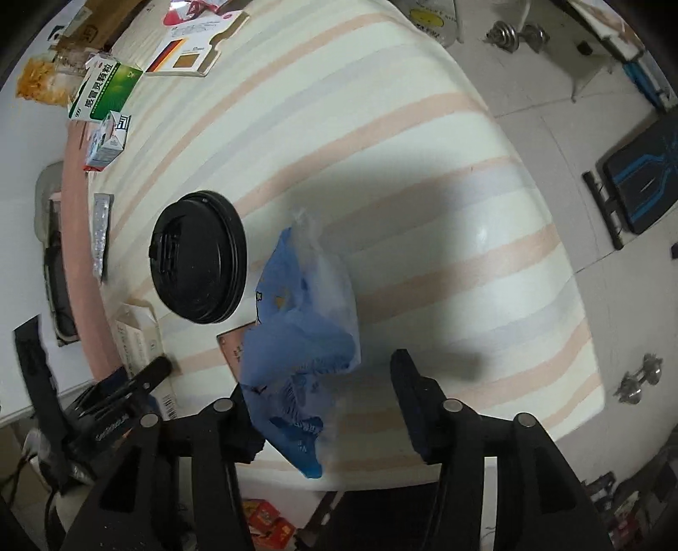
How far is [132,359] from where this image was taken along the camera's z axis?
216 mm

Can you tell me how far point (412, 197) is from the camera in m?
0.109

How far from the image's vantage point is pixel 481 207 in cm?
9.8

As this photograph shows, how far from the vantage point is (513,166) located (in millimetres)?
96

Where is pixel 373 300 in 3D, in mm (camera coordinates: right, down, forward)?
(18, 6, 126)

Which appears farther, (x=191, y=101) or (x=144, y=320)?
(x=144, y=320)

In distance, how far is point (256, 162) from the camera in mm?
137

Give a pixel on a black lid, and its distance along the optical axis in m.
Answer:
(199, 263), 0.147 m

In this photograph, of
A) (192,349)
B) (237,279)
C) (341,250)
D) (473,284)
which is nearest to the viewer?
(473,284)

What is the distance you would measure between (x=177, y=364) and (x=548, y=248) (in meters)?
0.287

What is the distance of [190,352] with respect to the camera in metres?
0.190

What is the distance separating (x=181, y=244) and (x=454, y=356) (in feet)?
0.573

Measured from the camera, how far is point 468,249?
0.103 metres

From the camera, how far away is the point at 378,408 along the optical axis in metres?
0.135

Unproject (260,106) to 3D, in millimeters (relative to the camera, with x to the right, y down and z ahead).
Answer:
(-47, -114, 130)

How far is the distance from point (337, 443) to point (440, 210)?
0.148 meters

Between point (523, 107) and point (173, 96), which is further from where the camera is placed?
point (523, 107)

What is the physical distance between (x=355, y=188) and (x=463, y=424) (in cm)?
10.7

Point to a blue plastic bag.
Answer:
(305, 339)
